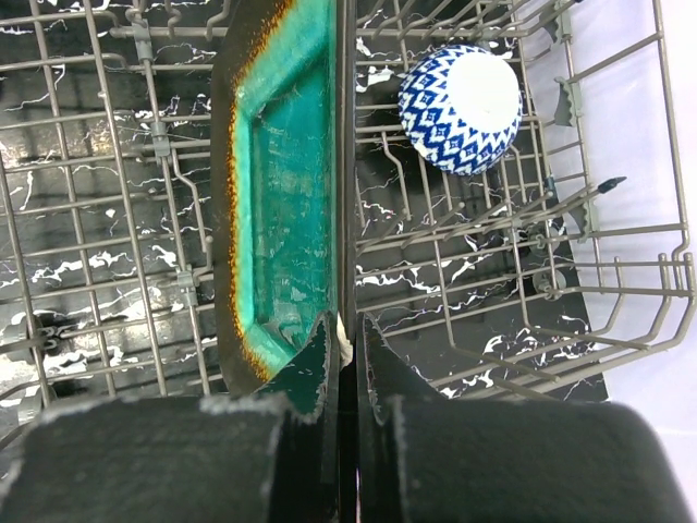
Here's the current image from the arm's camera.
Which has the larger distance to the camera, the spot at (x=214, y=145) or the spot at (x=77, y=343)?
the spot at (x=77, y=343)
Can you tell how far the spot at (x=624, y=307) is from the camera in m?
~0.418 m
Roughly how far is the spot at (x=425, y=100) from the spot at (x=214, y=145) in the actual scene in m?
~0.178 m
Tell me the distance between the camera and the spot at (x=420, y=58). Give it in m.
~0.432 m
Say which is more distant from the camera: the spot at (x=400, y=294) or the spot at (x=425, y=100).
the spot at (x=400, y=294)
